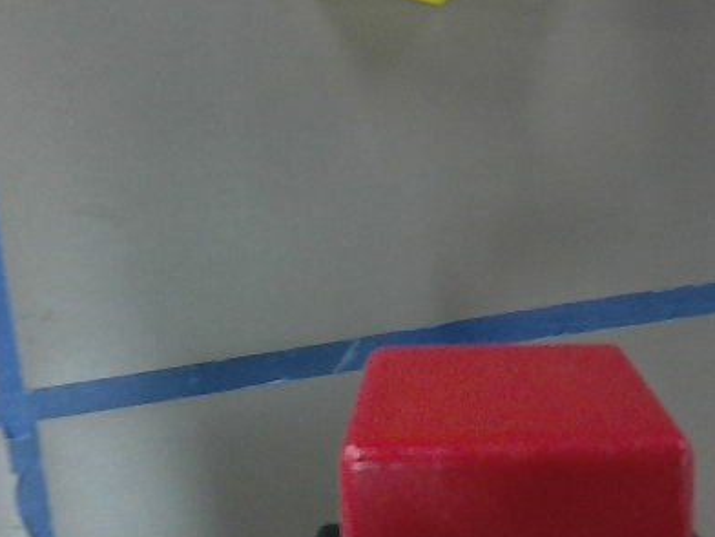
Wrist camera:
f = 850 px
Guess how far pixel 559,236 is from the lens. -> Approximately 258 millimetres.
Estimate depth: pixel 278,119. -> Depth: 258 millimetres.
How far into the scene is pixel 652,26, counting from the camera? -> It's roughly 248 millimetres from the lens.
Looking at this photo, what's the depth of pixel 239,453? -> Approximately 273 millimetres.
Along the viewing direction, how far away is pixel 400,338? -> About 266 millimetres from the camera.
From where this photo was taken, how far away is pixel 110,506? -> Estimated at 277 millimetres.
